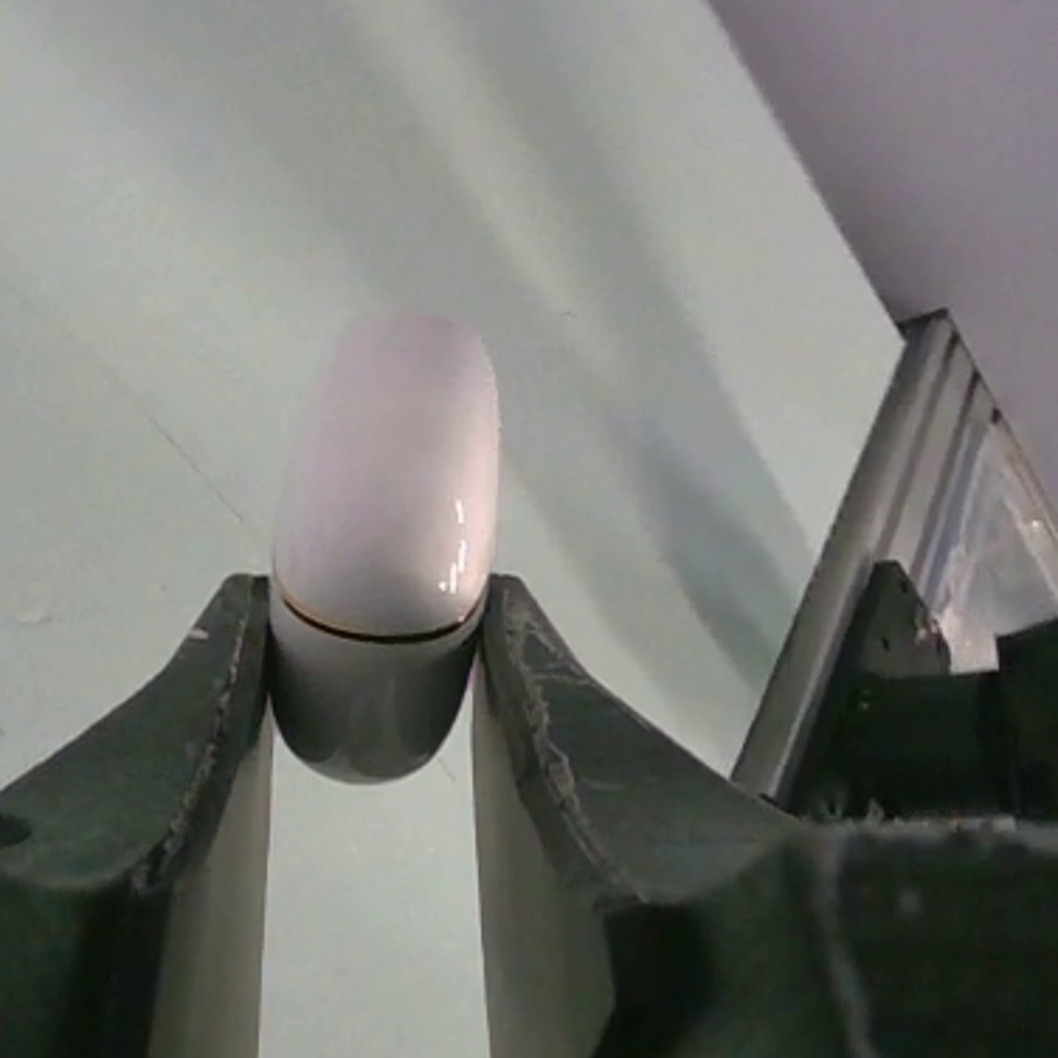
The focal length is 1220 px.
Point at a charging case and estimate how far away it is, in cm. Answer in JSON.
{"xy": [389, 513], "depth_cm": 12.1}
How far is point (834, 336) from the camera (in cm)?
63.8
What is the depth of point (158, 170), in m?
0.359
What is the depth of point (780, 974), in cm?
4.1
